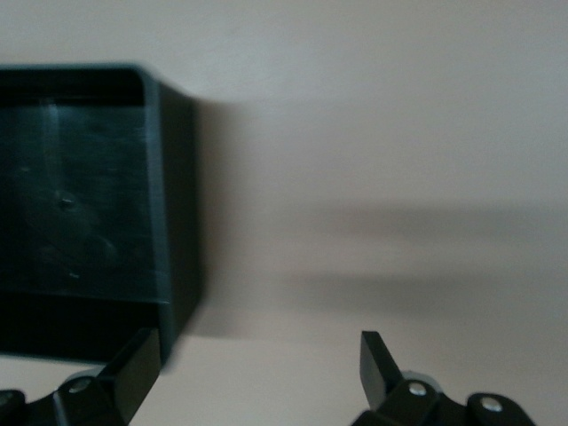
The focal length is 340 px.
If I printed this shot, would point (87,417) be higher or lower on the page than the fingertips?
lower
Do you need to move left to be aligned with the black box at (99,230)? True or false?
true
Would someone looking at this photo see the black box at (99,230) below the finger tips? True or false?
false
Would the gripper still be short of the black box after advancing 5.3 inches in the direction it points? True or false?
true
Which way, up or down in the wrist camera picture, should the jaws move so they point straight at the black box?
up
